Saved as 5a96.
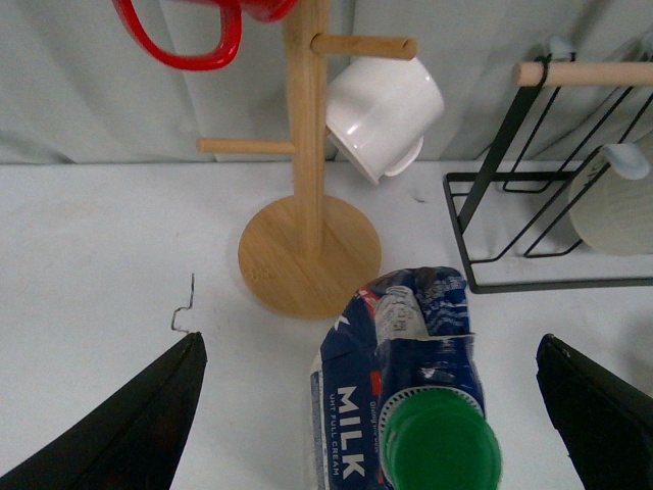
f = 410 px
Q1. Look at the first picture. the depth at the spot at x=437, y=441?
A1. about 10.1 cm

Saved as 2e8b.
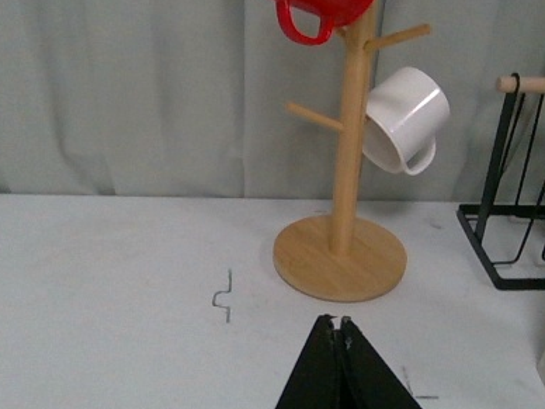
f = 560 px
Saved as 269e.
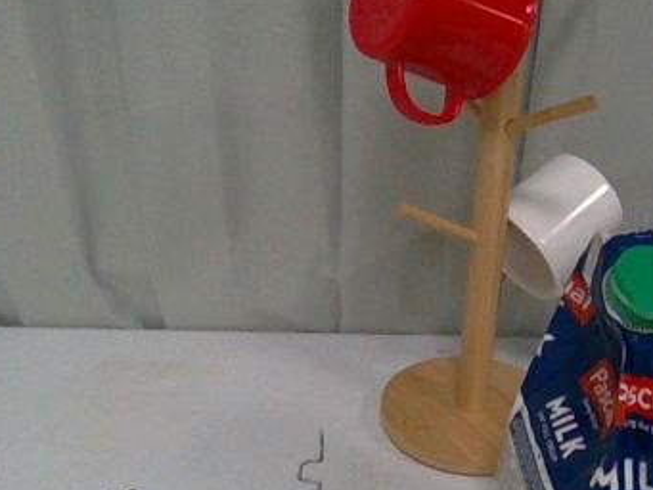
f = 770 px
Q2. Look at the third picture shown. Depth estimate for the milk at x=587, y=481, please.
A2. about 29.4 cm

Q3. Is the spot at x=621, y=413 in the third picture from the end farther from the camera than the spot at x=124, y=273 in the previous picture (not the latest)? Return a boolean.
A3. false

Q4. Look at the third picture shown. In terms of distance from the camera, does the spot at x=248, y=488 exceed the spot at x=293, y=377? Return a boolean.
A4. false

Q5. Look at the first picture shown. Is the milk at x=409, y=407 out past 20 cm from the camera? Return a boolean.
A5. false

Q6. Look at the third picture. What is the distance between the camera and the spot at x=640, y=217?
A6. about 54.9 cm

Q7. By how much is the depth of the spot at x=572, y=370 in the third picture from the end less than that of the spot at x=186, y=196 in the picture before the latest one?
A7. 55.6 cm

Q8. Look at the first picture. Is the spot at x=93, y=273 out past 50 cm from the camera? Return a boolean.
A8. false

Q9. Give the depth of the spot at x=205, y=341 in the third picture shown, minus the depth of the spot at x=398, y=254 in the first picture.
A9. 25.6 cm

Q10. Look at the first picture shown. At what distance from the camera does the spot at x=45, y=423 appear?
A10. about 29.2 cm

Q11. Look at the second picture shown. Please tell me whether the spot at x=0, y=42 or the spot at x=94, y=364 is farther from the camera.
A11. the spot at x=0, y=42

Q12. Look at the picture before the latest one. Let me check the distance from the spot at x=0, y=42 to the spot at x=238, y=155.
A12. about 24.8 cm

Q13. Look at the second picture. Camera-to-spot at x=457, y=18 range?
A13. about 49.5 cm

